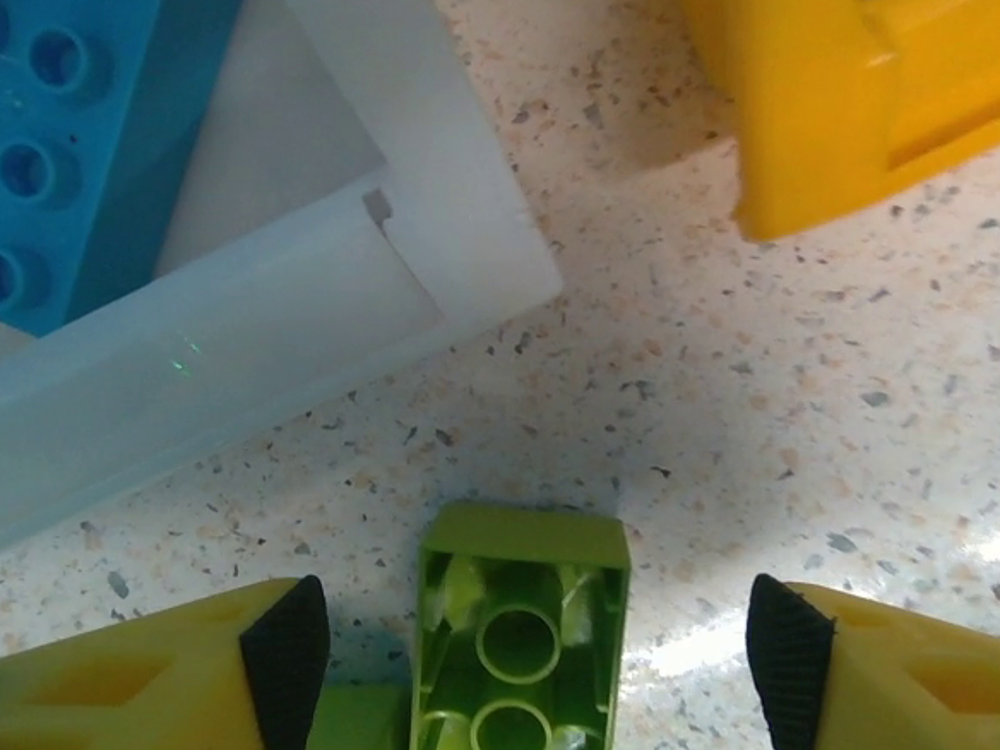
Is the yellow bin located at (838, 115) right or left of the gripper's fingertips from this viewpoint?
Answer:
Right.
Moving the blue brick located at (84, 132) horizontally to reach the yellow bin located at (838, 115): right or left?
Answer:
Right.
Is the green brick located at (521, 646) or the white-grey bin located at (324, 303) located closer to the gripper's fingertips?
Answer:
The green brick.
